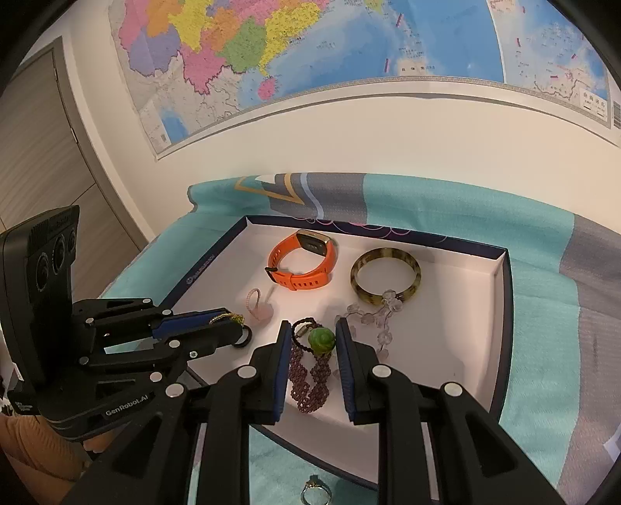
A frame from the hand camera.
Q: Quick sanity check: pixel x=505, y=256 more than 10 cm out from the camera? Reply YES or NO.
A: YES
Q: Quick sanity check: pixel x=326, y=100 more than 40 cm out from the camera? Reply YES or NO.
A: NO
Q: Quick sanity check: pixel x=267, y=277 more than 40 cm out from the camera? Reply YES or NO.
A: NO
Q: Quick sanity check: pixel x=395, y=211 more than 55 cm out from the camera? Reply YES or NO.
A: NO
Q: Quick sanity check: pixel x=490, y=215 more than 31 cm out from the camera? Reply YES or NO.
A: NO
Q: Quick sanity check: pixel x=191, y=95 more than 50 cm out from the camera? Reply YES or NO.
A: NO
